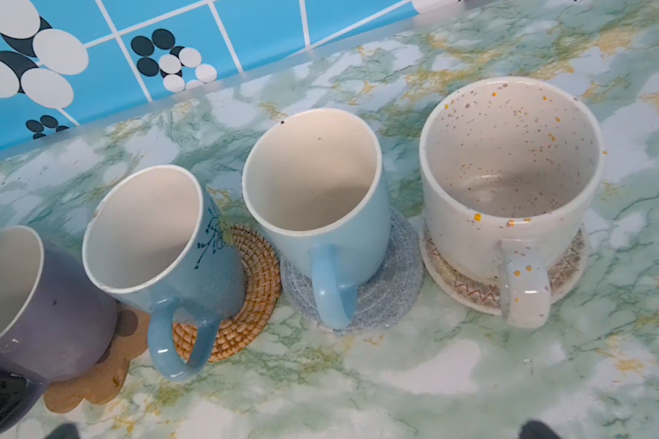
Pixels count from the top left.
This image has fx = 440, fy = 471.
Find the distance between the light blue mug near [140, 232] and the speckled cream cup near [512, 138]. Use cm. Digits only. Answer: 25.4
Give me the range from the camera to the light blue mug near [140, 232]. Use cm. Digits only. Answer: 30.7
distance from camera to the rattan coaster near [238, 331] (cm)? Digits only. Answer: 33.1
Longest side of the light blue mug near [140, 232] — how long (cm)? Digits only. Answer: 11.4
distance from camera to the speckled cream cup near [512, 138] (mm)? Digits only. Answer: 288
